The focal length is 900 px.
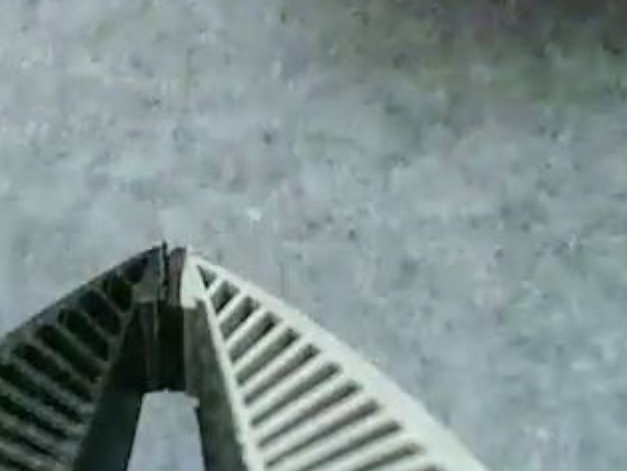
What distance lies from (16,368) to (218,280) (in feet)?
0.084

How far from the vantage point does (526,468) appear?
0.485 feet

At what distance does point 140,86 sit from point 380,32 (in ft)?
0.150

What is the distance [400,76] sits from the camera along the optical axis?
16.2cm

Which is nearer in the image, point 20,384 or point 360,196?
point 20,384

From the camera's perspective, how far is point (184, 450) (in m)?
0.153

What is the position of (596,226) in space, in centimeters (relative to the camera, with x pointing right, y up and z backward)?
(4.6, 0.2, -15.4)

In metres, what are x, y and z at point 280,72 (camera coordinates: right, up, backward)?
(-0.006, 0.030, -0.164)

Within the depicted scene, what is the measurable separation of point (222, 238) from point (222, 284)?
0.164 ft

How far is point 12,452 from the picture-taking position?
3.47 inches

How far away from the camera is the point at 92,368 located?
0.102m

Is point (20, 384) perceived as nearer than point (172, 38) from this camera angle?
Yes

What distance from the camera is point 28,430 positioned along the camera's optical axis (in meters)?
0.091

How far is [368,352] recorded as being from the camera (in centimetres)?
15.3

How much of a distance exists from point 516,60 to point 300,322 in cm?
7.9

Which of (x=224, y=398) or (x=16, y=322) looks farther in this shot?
(x=16, y=322)

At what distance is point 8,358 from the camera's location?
0.098 meters

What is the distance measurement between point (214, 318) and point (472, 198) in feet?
0.218

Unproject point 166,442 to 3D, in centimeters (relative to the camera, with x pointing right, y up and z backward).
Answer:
(-2.5, -3.4, -15.3)

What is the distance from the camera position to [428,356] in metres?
0.152
